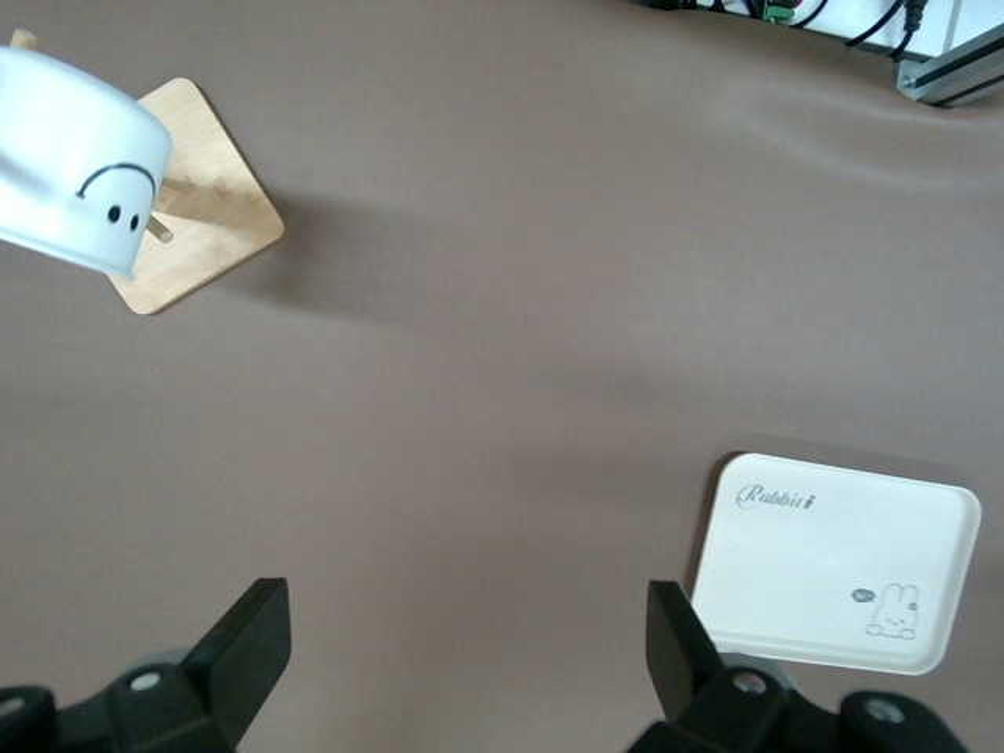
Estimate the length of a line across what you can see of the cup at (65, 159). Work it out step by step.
True span ≈ 8.6 cm
Edge pixels: (37, 249), (92, 78)
Span in the image = √((92 − 37)² + (249 − 78)²) = 180 px
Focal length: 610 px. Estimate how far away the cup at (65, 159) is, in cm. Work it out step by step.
Depth = focal length × true span / span in the image = 610 × 8.6 / 180 = 29.1 cm
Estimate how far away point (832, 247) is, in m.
0.626
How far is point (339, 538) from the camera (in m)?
0.612
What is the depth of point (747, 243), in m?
0.618
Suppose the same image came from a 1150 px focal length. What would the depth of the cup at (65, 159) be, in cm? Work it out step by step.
Depth = focal length × true span / span in the image = 1150 × 8.6 / 180 = 54.9 cm
